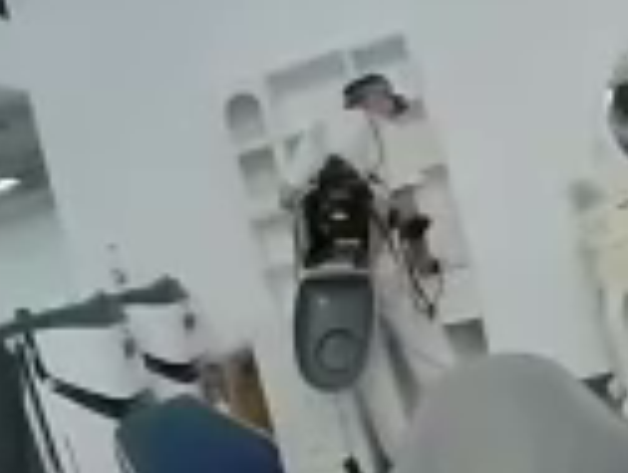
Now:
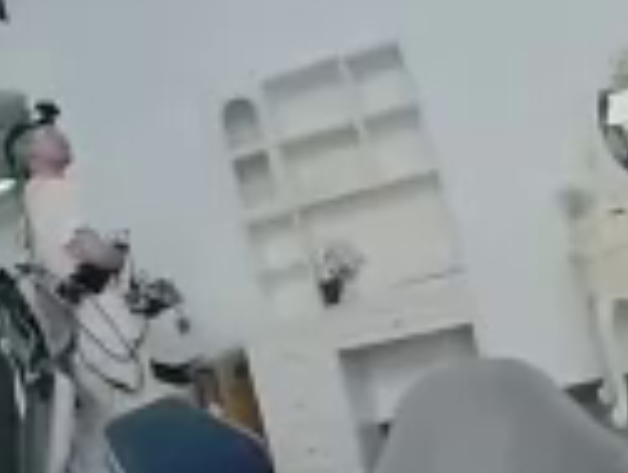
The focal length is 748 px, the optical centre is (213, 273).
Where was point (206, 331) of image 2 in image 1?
[212, 327]
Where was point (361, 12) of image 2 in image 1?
[365, 5]
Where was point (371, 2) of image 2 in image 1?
out of view
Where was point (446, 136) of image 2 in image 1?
[452, 129]
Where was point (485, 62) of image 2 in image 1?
[491, 54]
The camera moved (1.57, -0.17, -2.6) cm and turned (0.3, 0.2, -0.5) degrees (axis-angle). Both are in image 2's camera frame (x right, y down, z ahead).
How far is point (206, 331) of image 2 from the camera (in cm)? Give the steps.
Same point in image 1: (212, 327)
Lens distortion: small
Corrected for the turn = (212, 327) rotated by (-0.3, -0.2, 0.5) degrees = (209, 331)
Parallax in x = 209 - 206 = 3 px, too small to triangulate
Depth by eye ≈ 361.6 cm
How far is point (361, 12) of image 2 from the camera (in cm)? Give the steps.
Same point in image 1: (365, 5)
Lens distortion: too large to triangulate
Depth by eye ≈ 331.2 cm
